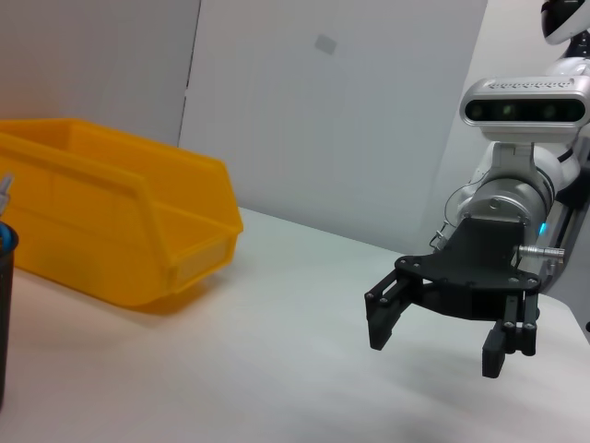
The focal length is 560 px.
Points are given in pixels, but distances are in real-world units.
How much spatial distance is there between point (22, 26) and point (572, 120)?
18.24 inches

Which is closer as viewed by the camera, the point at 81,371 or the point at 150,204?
the point at 81,371

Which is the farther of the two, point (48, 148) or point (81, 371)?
point (48, 148)

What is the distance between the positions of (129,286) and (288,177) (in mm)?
439

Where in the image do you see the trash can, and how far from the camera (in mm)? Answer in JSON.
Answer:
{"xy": [121, 222], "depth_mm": 448}

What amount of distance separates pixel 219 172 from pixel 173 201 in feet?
0.20

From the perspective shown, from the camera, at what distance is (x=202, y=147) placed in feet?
2.89

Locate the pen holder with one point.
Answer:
[5, 305]

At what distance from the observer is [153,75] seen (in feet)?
2.50

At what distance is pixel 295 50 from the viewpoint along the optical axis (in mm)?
818

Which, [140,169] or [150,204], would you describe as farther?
[140,169]

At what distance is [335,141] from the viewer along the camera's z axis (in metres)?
0.84

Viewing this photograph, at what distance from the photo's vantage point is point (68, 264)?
480mm

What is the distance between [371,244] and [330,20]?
0.33 m

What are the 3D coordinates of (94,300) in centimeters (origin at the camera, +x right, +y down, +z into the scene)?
(-16.5, 6.4, 48.0)

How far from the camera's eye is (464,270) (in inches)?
14.19

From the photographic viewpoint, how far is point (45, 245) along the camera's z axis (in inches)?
19.02

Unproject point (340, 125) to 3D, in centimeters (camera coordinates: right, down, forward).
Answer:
(7.6, -14.6, 83.0)

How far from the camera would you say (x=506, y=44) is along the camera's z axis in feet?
7.47
